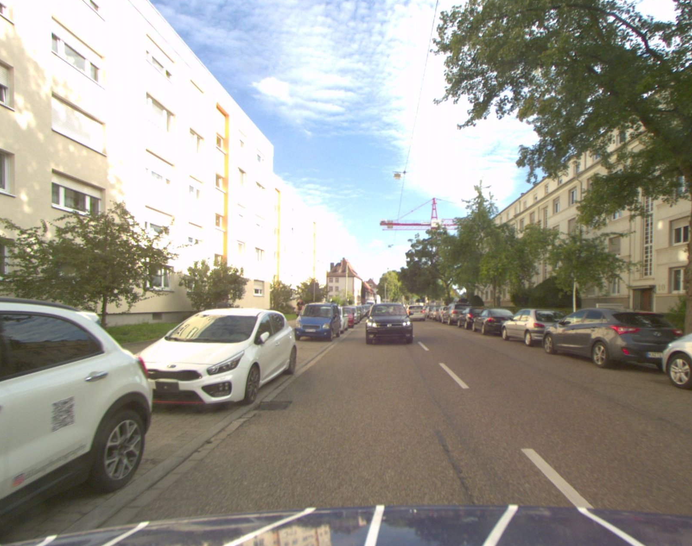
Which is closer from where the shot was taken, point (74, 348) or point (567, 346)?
point (74, 348)

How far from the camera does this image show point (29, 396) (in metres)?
2.71

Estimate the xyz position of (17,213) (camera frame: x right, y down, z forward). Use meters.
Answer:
(-10.56, -1.85, 14.11)

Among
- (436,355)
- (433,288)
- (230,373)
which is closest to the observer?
(230,373)

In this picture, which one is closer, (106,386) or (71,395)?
(71,395)

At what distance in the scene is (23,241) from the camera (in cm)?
1423

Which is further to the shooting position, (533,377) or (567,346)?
(567,346)

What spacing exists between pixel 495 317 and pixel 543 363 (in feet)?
29.4

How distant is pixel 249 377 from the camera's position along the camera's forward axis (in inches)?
241

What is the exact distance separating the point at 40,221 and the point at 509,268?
2906 cm

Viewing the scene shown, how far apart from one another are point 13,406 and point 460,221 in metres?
34.8

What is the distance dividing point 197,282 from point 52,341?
20.5m

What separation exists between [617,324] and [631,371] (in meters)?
1.44

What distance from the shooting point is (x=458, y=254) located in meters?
36.3

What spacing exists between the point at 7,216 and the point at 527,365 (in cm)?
1637

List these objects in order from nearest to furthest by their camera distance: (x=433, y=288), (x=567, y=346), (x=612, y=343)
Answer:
1. (x=612, y=343)
2. (x=567, y=346)
3. (x=433, y=288)

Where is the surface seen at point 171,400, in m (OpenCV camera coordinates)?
(-2.25, 1.69, 5.27)

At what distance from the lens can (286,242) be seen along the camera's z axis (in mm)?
50001

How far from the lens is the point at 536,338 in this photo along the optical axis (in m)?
13.0

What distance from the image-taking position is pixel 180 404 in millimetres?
5337

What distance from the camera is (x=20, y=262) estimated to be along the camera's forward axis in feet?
38.1

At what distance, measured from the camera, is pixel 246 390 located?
6045 millimetres

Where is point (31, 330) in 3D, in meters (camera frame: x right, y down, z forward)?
(-2.21, 0.42, 2.99)
